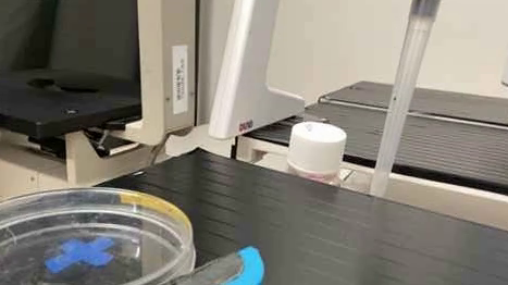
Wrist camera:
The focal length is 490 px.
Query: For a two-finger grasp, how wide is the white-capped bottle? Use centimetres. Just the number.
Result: 4.1
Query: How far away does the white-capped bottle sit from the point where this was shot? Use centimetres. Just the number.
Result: 35.5
